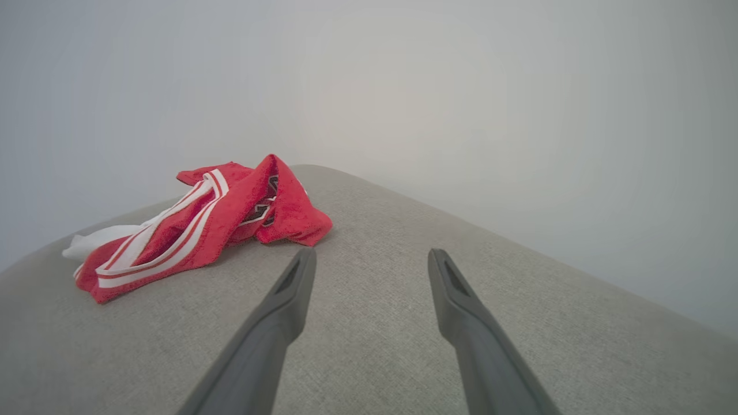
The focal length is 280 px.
[request] Find the garment. Give the pixel, then the depth in inches. Return JSON.
[reply] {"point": [196, 230], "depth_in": 11.0}
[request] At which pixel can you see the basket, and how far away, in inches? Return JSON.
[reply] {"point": null, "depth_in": null}
